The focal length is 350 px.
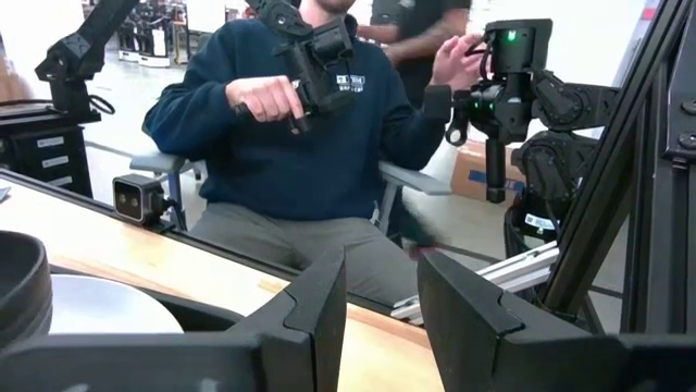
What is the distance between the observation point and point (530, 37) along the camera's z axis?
0.417 meters

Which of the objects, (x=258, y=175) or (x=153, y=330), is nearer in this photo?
(x=153, y=330)

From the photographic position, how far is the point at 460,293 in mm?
73

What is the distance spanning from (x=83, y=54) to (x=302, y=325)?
88.2 centimetres

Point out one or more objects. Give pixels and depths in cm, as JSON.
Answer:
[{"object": "seated person", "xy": [294, 142], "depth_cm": 78.2}]

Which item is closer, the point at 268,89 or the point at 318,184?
the point at 268,89

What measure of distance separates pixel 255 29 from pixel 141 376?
84.2 cm

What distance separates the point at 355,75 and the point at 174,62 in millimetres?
4722

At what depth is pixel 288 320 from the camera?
0.202ft

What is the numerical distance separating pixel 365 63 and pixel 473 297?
0.855 meters

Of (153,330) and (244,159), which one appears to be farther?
(244,159)

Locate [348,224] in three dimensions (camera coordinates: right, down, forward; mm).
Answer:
(-6, 64, 887)

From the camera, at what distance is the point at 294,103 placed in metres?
0.539

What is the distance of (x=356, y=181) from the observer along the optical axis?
0.898m

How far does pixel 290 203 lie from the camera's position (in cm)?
82.3

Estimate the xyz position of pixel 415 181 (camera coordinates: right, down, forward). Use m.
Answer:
(0.172, -0.048, 0.937)

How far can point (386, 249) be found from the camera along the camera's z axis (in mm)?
849

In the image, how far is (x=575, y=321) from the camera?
0.246 metres
